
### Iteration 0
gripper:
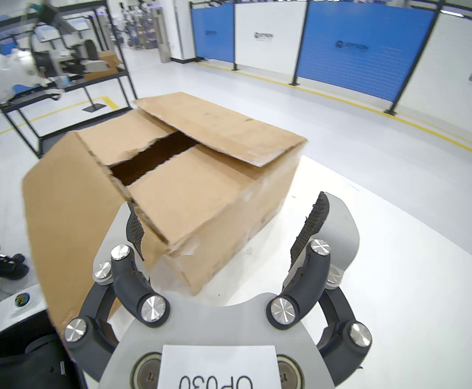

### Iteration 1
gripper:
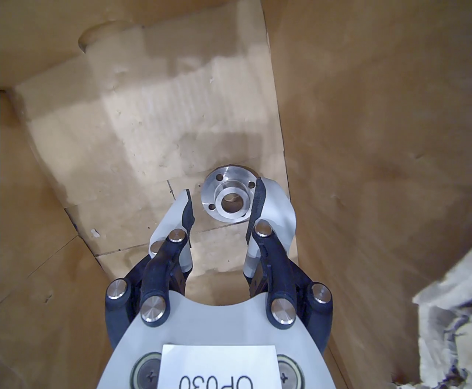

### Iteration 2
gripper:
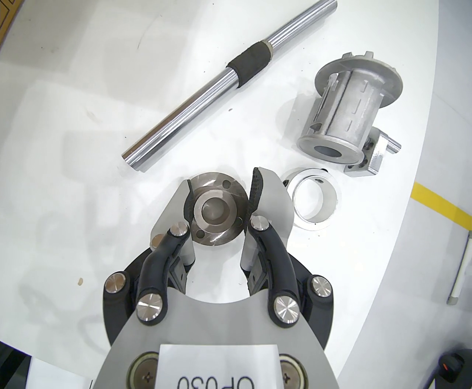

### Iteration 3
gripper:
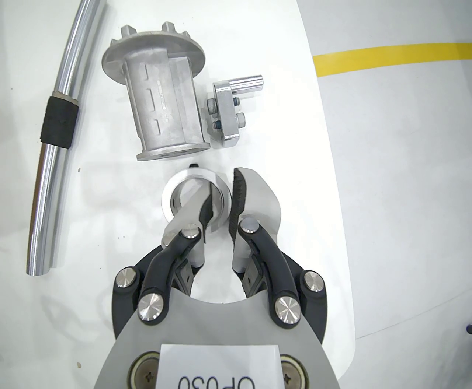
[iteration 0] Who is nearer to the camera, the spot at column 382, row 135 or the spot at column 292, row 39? spot at column 382, row 135
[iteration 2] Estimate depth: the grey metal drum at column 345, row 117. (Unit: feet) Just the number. 0.4
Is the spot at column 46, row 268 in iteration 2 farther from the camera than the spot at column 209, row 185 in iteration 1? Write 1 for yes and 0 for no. 0
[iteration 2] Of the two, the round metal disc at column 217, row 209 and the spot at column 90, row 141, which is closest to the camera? round metal disc at column 217, row 209
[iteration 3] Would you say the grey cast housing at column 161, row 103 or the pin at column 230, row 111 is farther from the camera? pin
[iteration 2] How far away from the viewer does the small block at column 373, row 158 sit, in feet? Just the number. 0.4
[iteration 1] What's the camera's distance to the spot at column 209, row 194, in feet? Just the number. 1.7
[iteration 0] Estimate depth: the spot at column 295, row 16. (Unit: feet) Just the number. 7.6
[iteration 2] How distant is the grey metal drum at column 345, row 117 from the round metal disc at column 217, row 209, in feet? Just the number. 0.3
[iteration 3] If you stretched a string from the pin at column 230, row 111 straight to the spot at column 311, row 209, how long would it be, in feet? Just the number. 0.3
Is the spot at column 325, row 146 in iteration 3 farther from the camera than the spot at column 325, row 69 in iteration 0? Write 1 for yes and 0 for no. 0
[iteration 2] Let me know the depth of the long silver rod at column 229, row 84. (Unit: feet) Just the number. 0.4
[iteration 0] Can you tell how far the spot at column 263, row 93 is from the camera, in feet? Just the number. 8.2
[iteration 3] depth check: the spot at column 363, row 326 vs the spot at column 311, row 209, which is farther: spot at column 363, row 326
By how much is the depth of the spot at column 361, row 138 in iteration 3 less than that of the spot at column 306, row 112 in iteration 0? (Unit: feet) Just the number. 4.1
